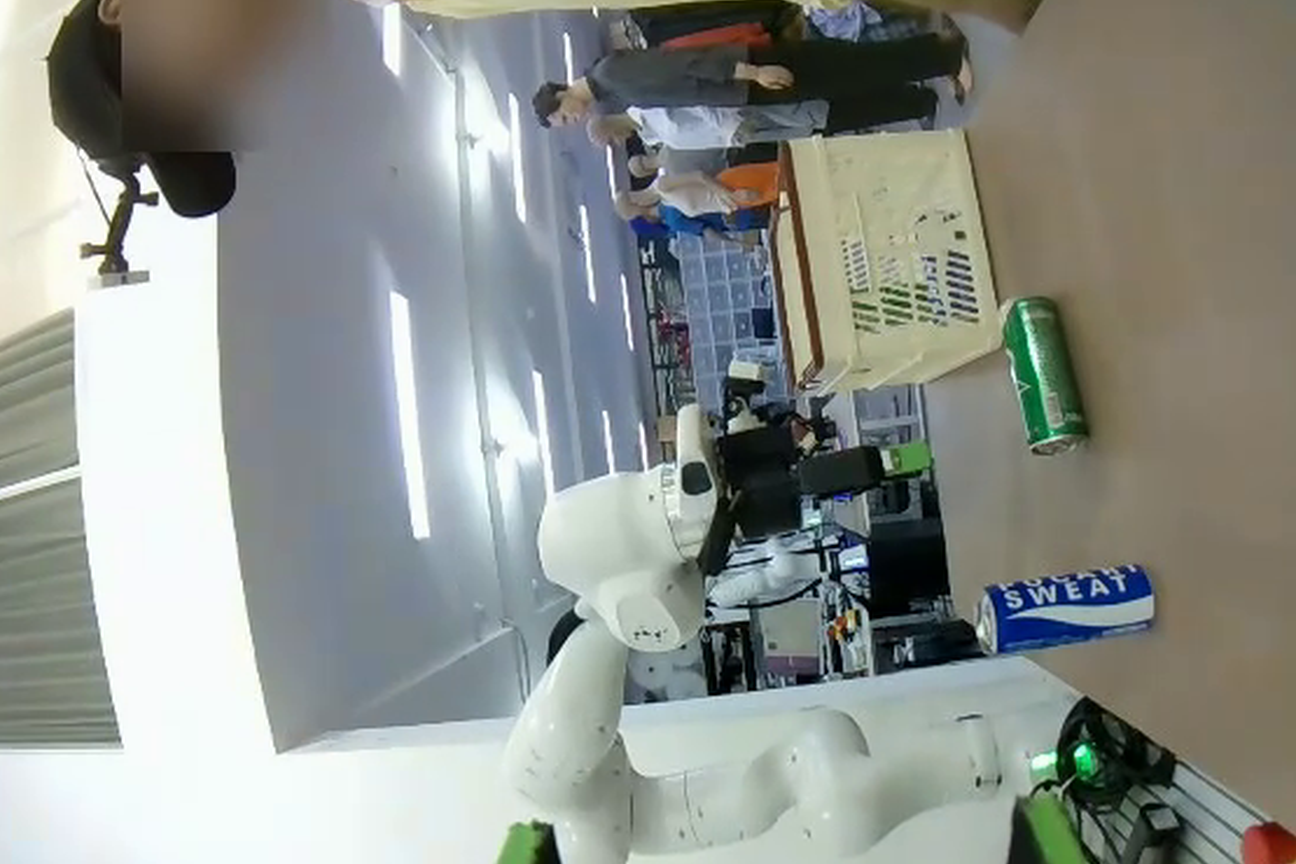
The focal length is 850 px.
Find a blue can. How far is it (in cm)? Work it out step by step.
Location: (1035, 612)
Endpoints: (1059, 577), (1069, 644)
Size in pixels = √((1069 − 1059)² + (644 − 577)²) = 68 px
True size ≈ 4.8 cm
Distance from the camera = focal length × true size / size in pixels = 850 × 4.8 / 68 = 60.0 cm
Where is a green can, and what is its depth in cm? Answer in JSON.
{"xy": [1044, 384], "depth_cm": 63.6}
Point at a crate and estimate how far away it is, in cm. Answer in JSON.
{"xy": [879, 239], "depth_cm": 80.4}
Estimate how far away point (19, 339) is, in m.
2.205
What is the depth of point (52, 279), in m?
2.203
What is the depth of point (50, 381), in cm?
221.7
